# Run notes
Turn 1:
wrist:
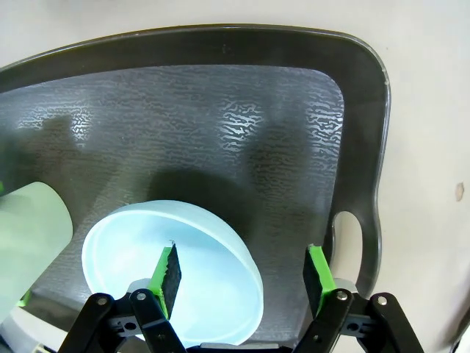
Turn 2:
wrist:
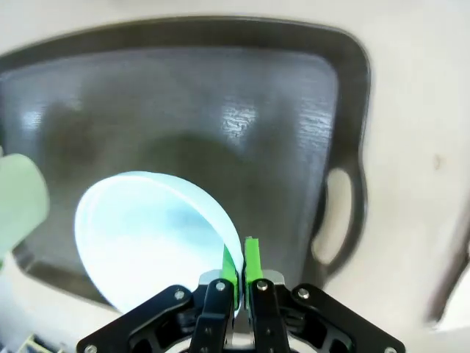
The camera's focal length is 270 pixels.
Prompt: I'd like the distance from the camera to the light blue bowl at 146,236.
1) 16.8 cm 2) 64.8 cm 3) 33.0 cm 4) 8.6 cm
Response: 1) 16.8 cm

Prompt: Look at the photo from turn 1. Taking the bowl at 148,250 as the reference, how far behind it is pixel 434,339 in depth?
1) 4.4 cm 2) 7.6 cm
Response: 1) 4.4 cm

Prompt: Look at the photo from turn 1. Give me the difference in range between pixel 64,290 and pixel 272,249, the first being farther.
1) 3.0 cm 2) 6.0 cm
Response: 2) 6.0 cm

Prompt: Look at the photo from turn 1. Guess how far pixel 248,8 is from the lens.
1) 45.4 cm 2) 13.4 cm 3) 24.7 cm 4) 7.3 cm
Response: 2) 13.4 cm

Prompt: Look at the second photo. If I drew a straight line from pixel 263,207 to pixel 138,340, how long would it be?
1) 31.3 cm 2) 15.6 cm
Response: 2) 15.6 cm

